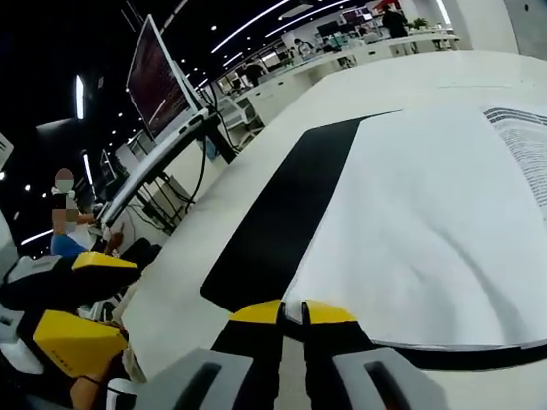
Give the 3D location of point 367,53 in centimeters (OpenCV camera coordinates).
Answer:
(91.2, -156.8, 157.0)

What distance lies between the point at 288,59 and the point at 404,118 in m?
5.915

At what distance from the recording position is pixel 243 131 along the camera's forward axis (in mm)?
3160

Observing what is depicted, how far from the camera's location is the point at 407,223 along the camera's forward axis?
0.416ft

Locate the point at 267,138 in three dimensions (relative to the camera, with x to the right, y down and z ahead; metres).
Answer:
(-0.015, -0.152, 0.466)

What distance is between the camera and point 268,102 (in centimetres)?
249.4

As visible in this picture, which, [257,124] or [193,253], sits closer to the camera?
[193,253]

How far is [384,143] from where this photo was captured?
0.699ft

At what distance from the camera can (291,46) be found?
15.151ft

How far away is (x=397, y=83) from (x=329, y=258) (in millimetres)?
456

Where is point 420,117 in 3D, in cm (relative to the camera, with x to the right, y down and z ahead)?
(18.9, -11.7, 20.7)

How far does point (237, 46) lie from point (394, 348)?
6.392m

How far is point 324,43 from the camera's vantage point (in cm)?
433.8

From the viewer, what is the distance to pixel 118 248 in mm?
1243

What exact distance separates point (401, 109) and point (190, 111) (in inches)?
13.86

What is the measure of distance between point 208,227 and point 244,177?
11.0 cm

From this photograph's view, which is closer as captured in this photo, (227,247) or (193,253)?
(227,247)

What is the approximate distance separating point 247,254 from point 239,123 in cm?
306.7

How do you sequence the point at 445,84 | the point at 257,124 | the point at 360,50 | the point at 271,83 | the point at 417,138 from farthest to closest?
the point at 257,124 > the point at 271,83 > the point at 360,50 > the point at 445,84 > the point at 417,138

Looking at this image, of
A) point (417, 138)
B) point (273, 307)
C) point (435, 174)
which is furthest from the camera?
point (417, 138)

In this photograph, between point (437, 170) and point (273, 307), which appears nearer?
point (273, 307)

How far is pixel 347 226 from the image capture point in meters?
0.159

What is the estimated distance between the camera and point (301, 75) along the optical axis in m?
2.282
